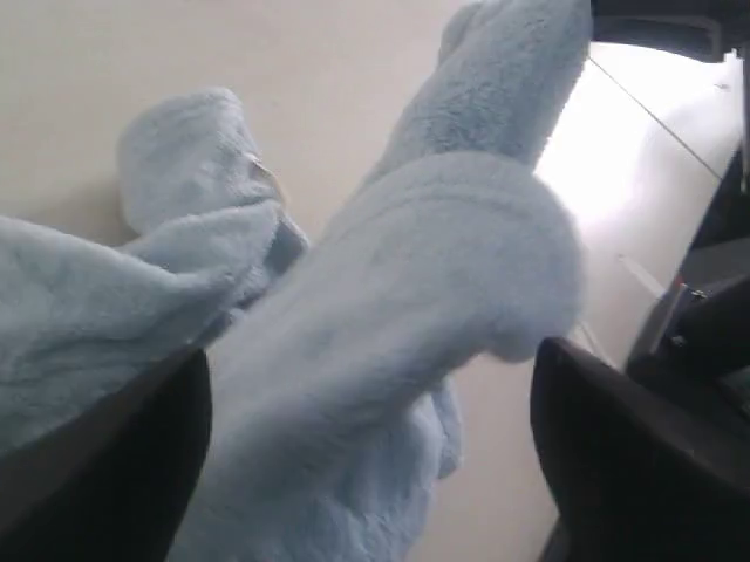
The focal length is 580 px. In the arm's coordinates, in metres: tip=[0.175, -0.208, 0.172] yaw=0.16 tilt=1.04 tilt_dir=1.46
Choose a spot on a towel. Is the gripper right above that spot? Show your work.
Towel: at (91, 313)
Going straight down, the gripper lands at: (196, 551)
Gap right in the image ≈ -0.066 m
Gap up in the image ≈ 0.074 m
Image right, in the arm's axes = (cos(yaw), sin(yaw)) = (cos(0.16), sin(0.16)) = (0.987, 0.159)
Image up, in the arm's axes = (-sin(yaw), cos(yaw)) = (-0.159, 0.987)
Move = gap right * image right + gap up * image up = -0.066 * (0.987, 0.159) + 0.074 * (-0.159, 0.987) = (-0.077, 0.063) m
Goal = tip + move = (0.175, -0.208) + (-0.077, 0.063) = (0.098, -0.145) m
Distance to move = sqrt((-0.077)^2 + 0.063^2) = 0.099 m
Lined up (within 0.02 m)? 0.099 >= 0.02, so no
